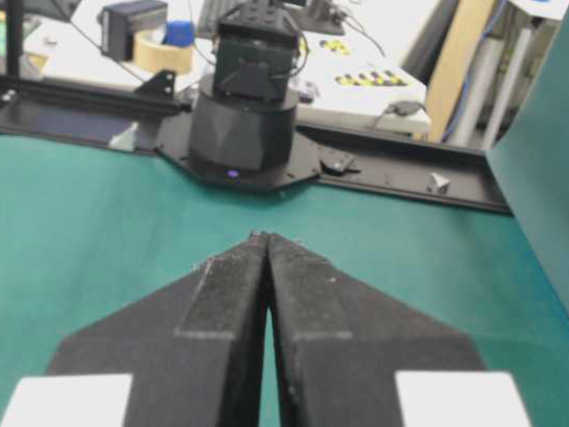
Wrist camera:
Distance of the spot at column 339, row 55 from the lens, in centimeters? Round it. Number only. 140
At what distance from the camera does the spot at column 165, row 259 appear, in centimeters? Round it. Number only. 65
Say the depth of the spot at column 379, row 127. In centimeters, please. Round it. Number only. 116
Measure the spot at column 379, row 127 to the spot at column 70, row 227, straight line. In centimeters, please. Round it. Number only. 64
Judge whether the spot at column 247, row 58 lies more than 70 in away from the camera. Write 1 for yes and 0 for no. 0
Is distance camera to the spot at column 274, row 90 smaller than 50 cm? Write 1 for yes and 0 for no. 0
